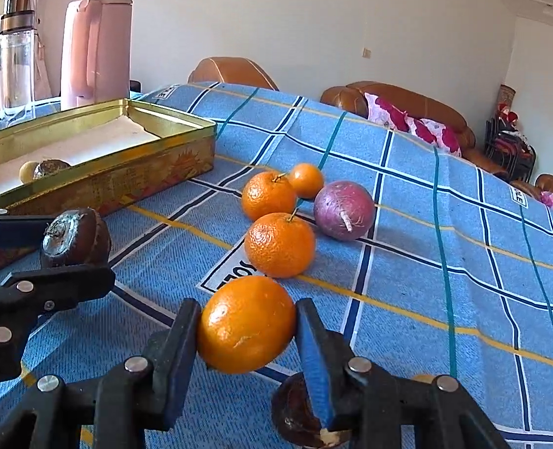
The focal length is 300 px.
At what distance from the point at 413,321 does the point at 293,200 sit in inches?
5.24

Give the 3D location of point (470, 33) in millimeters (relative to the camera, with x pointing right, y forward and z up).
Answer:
(2457, 2578, 2316)

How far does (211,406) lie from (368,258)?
0.170 m

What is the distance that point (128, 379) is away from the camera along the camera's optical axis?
0.064 m

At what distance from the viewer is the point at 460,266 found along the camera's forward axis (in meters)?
0.251

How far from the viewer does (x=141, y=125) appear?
0.381 metres

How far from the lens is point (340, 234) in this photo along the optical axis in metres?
0.240

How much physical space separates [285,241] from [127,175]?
14.4cm

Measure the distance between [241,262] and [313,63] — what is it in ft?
8.918

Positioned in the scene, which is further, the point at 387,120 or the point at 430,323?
the point at 387,120

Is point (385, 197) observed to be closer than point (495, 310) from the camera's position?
No

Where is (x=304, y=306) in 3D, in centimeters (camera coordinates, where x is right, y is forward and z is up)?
(1.1, 10.9, -3.0)

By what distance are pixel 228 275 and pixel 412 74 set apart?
11.088 feet

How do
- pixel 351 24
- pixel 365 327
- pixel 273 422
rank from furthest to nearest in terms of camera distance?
pixel 351 24
pixel 365 327
pixel 273 422

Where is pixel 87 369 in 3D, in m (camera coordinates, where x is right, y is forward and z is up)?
(-0.090, 0.113, -0.071)

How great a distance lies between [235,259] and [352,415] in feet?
0.510

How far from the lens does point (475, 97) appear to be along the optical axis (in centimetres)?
307.5

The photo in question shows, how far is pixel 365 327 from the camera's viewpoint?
176 millimetres

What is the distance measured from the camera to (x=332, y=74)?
100.42 inches

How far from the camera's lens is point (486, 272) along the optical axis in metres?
0.255

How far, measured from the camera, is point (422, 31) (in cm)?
247.4

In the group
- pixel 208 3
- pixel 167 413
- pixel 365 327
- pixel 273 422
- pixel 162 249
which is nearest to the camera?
pixel 167 413

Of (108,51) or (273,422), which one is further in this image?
(108,51)
